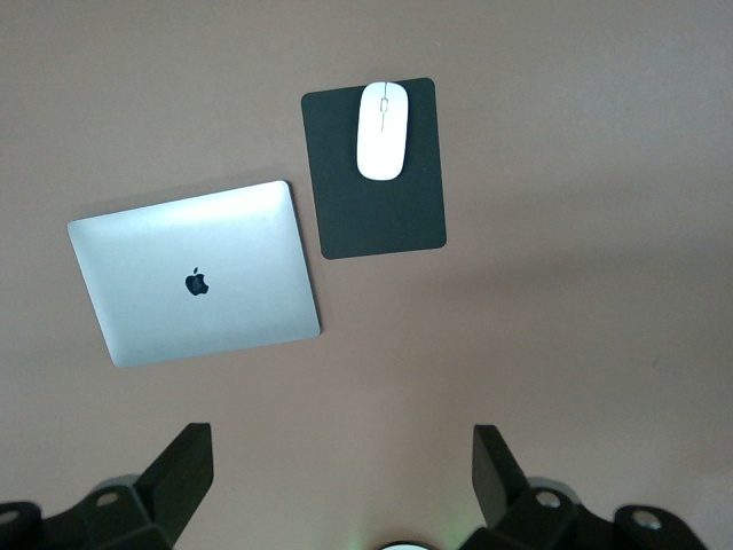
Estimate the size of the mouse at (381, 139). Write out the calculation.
Physical span ≈ 11.2 cm
Endpoints: (378, 180), (386, 83)
Span in pixels = sqrt((386 - 378)^2 + (180 - 83)^2) = 97 px
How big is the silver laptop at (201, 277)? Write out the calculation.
Physical span ≈ 30.3 cm
Endpoints: (92, 299), (303, 257)
Span in pixels = sqrt((303 - 92)^2 + (299 - 257)^2) = 215 px
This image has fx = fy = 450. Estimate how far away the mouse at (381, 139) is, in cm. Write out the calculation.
Depth = focal length * physical span / span in pixels = 450 * 11.2 / 97 = 52.0 cm
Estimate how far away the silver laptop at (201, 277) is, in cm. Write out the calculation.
Depth = focal length * physical span / span in pixels = 450 * 30.3 / 215 = 63.4 cm
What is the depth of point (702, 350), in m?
0.601
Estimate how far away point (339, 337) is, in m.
0.615
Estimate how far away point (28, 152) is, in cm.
57.0
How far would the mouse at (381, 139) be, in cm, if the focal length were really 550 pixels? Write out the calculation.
Depth = focal length * physical span / span in pixels = 550 * 11.2 / 97 = 63.5 cm
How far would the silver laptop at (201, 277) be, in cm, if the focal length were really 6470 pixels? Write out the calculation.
Depth = focal length * physical span / span in pixels = 6470 * 30.3 / 215 = 911.8 cm
